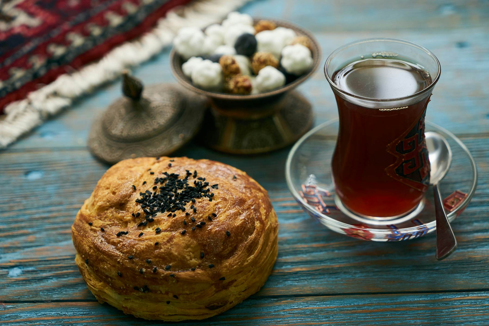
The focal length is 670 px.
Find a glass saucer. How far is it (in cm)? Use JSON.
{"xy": [323, 195], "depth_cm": 39.0}
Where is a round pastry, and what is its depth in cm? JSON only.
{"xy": [175, 237], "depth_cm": 33.9}
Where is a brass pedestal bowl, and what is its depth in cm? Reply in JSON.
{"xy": [255, 111], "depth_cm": 43.5}
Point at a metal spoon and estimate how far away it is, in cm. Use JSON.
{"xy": [435, 177], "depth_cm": 38.4}
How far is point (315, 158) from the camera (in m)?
0.413
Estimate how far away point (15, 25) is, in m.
0.514
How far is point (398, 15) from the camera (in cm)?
55.4
